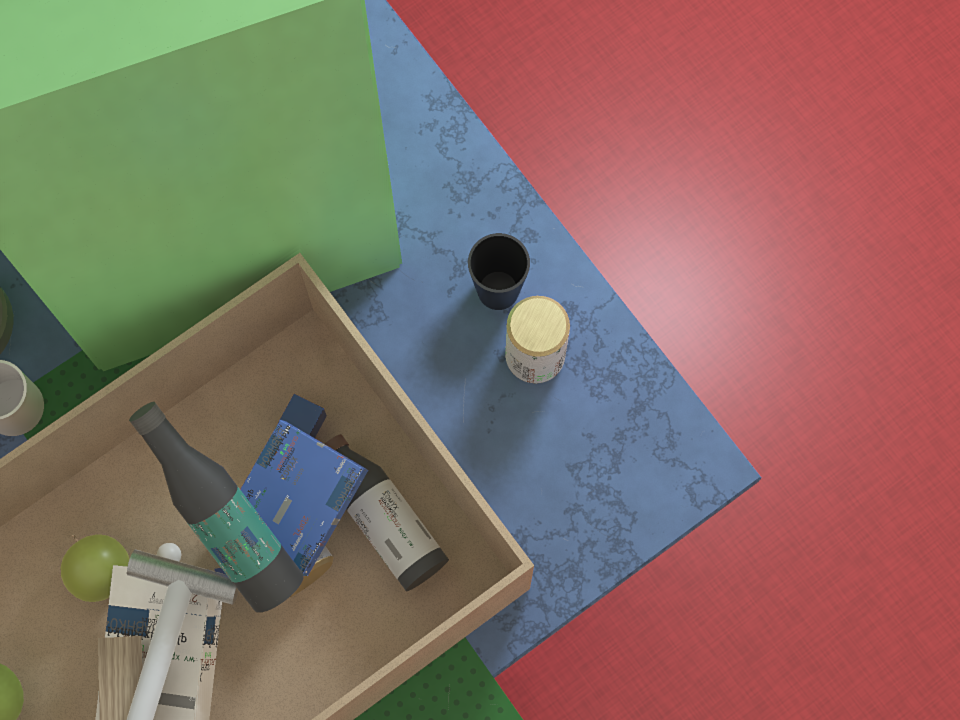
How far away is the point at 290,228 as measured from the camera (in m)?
1.783

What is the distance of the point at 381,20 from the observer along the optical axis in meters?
2.099

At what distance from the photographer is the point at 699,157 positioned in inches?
106.12

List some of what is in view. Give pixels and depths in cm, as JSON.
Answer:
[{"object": "box", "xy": [301, 491], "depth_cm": 184.2}, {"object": "cup", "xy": [498, 269], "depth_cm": 200.9}]

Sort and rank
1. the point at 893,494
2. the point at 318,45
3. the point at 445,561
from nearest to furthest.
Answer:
the point at 318,45 < the point at 445,561 < the point at 893,494

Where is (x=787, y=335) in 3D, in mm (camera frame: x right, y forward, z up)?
(447, 2624, 36)

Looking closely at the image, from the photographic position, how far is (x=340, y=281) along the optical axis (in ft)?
6.535

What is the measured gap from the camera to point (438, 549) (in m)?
1.894

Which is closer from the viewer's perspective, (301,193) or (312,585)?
(301,193)

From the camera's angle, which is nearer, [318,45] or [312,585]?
[318,45]

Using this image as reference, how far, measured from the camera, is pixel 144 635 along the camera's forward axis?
1.839 metres

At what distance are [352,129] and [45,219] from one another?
0.915ft

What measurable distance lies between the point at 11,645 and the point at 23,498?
0.156 m

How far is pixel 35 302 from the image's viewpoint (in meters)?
2.012

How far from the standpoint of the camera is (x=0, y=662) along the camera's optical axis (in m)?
1.906

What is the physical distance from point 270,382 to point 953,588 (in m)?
1.088

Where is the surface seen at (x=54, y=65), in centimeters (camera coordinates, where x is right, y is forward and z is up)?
(-31.7, 134.4, 21.9)

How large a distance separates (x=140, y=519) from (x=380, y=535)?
0.268 meters
